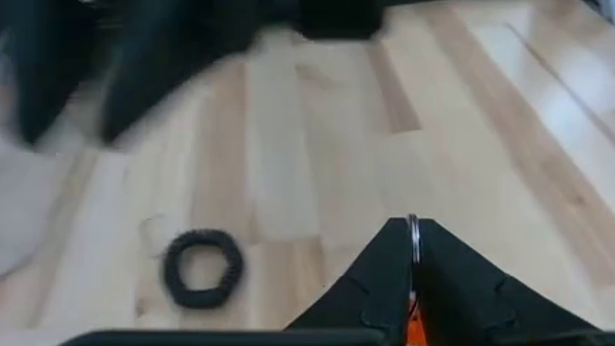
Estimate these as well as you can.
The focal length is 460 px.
**Can you tell how far the black spring keychain located at 194,299 is from the camera? Tell me briefly.**
About 0.238 m from the camera.

**I'm curious how wide the black spring keychain located at 194,299 is. Tell me briefly.**
About 0.045 m.

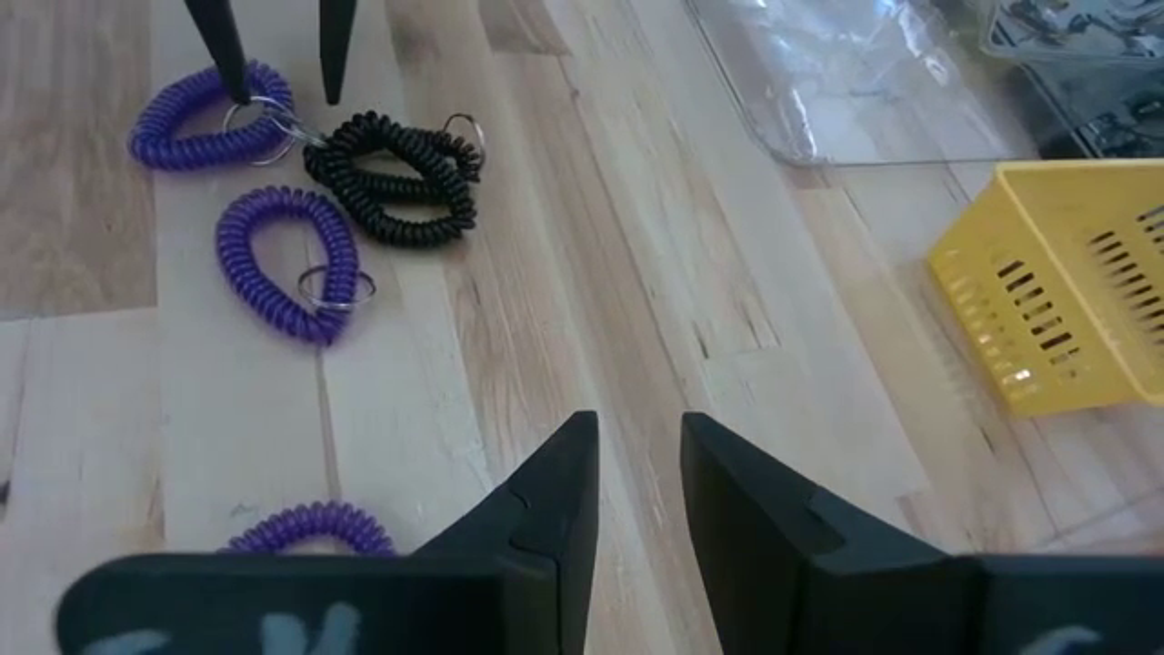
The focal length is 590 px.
**Can you tell how far the yellow tray located at 1048,255 is from the camera? Tell me briefly.**
About 0.238 m from the camera.

**I'm curious how wide the black coil located at 439,153 is. Tell me briefly.**
About 0.041 m.

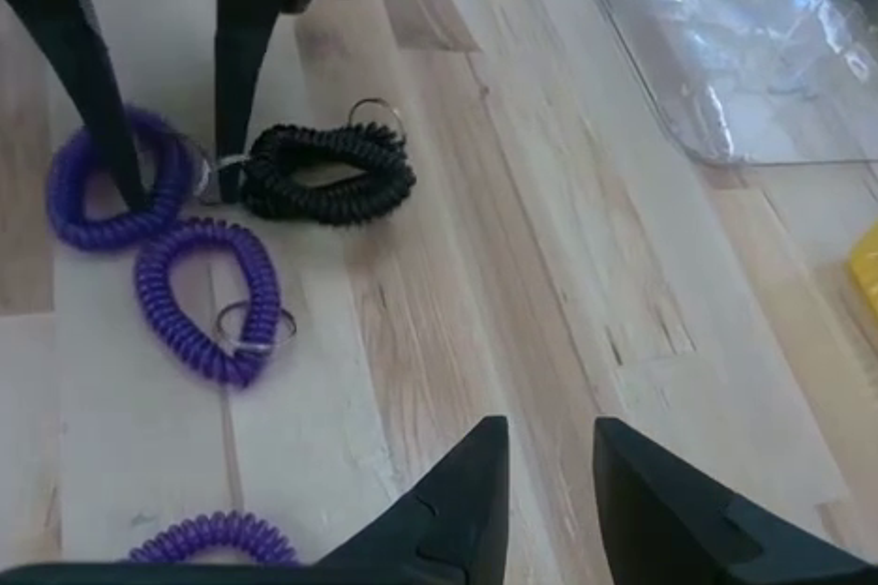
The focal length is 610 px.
**Can you tell how far the black coil located at 348,201 is from the camera? Tell me briefly.**
About 0.213 m from the camera.

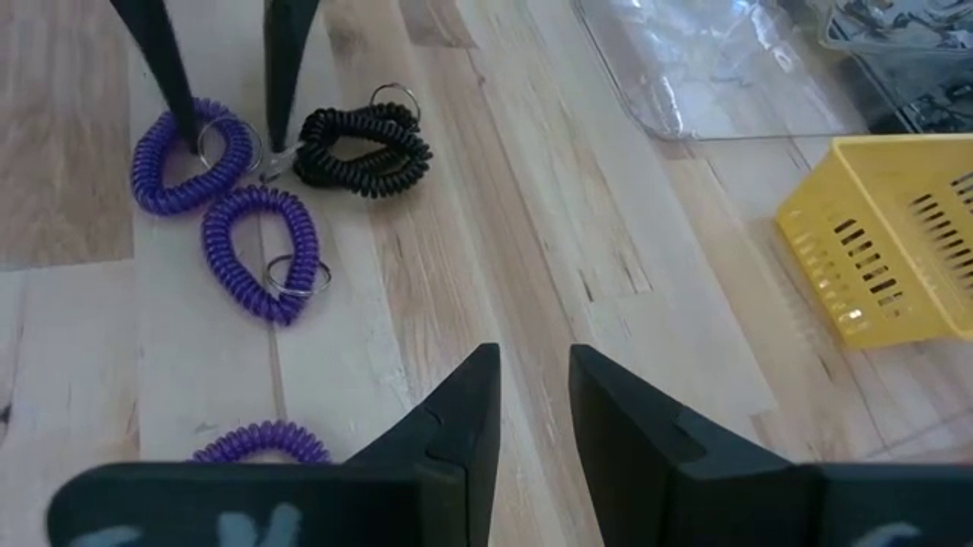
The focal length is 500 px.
**Can you tell how far the yellow tray located at 876,213 is from the camera? Tell me briefly.**
About 0.238 m from the camera.

